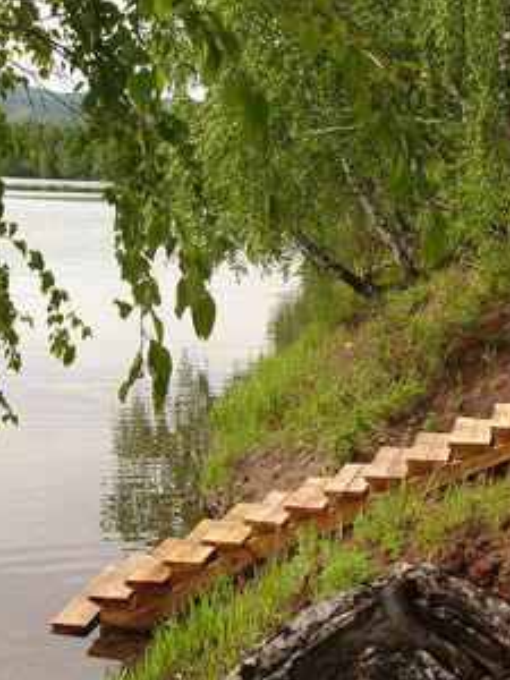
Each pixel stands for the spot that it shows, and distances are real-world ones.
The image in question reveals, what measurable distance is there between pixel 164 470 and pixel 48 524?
97.0 inches

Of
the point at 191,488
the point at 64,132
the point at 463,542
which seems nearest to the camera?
the point at 64,132

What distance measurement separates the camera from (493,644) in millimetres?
2955

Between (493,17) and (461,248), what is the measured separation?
12.7 feet

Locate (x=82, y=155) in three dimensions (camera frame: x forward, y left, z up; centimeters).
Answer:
(371, 63, 67)

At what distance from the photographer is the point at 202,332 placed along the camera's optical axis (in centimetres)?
176

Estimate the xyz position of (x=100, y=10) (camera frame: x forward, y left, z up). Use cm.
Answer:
(337, 51, 109)

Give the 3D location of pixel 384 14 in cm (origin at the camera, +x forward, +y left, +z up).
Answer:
(1463, -184, 464)

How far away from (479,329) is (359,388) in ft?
5.56

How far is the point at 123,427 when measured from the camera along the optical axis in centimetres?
1614

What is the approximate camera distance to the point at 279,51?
14.4m

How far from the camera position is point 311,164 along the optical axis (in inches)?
662

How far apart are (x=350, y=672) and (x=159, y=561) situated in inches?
232

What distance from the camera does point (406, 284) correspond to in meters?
17.5

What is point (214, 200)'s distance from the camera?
1744 centimetres

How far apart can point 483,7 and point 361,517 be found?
17.8 feet

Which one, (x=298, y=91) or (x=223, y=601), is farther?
(x=298, y=91)

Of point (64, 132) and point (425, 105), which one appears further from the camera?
point (425, 105)

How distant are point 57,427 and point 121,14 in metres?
12.9

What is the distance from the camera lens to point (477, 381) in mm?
12220

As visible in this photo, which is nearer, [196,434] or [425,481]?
[425,481]

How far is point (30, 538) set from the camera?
1131 cm

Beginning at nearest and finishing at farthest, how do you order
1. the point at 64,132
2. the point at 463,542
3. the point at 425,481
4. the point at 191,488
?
the point at 64,132, the point at 463,542, the point at 425,481, the point at 191,488
